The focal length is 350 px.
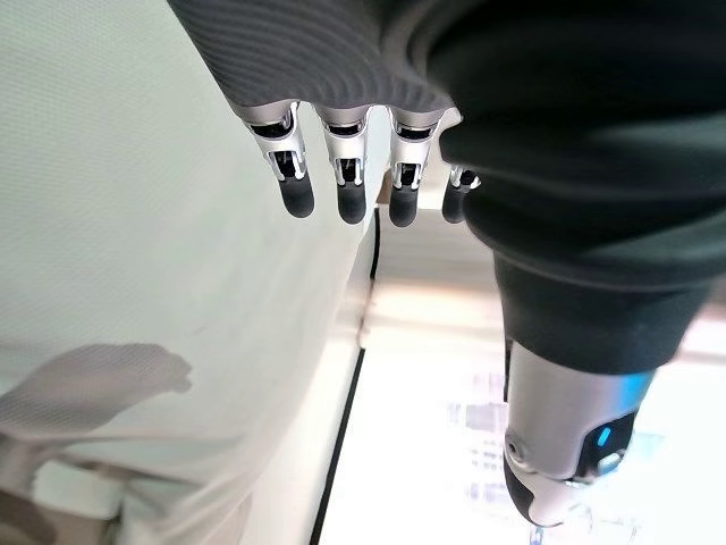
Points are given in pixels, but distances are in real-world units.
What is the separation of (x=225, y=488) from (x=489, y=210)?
510 millimetres

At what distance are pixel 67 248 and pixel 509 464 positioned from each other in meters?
0.238

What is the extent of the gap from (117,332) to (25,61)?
0.530 feet

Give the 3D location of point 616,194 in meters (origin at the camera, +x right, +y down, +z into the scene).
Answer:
(0.035, -0.014, 0.051)

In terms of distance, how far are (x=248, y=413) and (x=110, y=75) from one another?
375 mm

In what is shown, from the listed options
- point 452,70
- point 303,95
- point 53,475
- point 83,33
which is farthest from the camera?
point 53,475

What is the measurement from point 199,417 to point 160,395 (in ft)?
0.226

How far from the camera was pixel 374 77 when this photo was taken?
0.074m

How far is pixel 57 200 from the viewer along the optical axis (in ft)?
0.592

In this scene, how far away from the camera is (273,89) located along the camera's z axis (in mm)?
84

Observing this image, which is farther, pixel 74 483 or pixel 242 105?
pixel 74 483

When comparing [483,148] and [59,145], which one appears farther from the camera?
[59,145]

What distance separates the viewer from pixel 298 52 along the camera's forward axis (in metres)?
0.071

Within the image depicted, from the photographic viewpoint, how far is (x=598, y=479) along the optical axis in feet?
0.308

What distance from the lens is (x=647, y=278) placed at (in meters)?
0.054

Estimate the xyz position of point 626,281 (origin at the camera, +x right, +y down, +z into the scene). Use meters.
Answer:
(0.039, -0.002, 0.055)

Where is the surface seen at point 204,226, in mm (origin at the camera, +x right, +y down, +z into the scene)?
(-132, -53, 283)

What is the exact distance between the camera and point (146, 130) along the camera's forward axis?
20.6cm

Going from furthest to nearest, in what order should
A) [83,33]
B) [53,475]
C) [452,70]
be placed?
[53,475] → [83,33] → [452,70]

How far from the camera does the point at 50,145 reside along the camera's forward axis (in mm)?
167

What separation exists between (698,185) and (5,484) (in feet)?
1.267

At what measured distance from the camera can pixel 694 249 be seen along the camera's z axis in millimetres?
53
